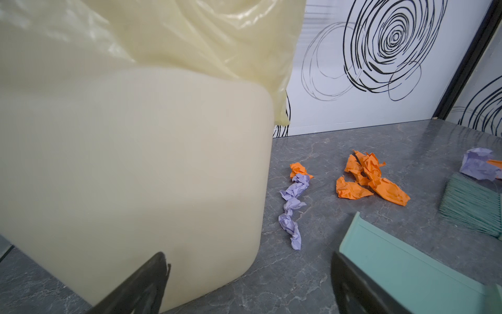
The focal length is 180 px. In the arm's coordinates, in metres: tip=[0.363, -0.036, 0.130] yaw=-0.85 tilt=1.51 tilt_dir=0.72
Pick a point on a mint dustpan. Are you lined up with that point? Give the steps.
Mint dustpan: pixel (431, 289)
Where the gripper would land if lowered straight down: below the picture
Gap right in the picture ≈ 0.206 m
Gap up in the picture ≈ 0.044 m
Picture right, in the arm's axes = (cos(yaw), sin(yaw)) = (cos(-0.85), sin(-0.85)) = (0.660, -0.751)
Picture up, in the arm's axes = (-sin(yaw), cos(yaw)) = (0.751, 0.660)
Move = gap right × picture right + gap up × picture up = 0.206 × (0.660, -0.751) + 0.044 × (0.751, 0.660) = (0.169, -0.126) m
Goal = tip + move = (0.363, -0.036) + (0.169, -0.126) = (0.532, -0.162) m
Distance to move = √(0.169² + (-0.126)²) = 0.211 m
Lined up (within 0.02 m)? 0.211 ≥ 0.02, so no
